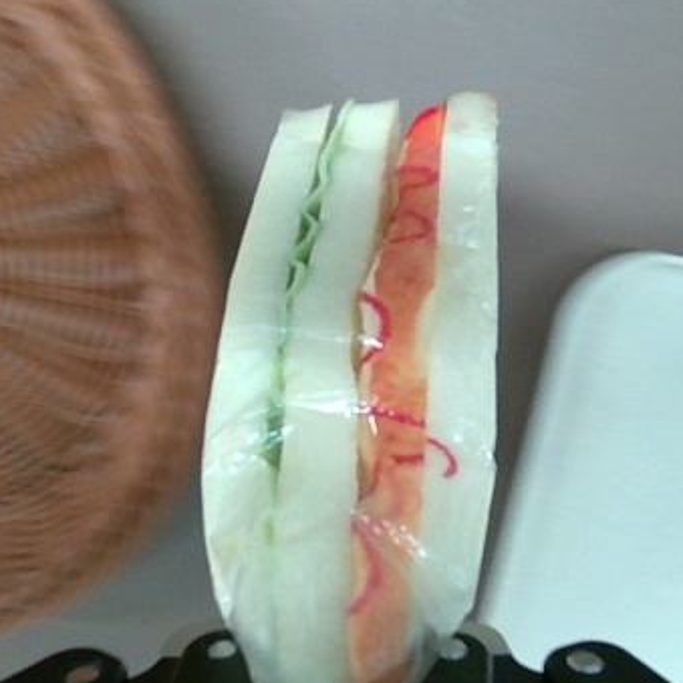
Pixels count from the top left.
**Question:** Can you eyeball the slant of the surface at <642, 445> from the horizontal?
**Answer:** 1°

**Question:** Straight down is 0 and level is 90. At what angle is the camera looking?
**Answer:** 19°

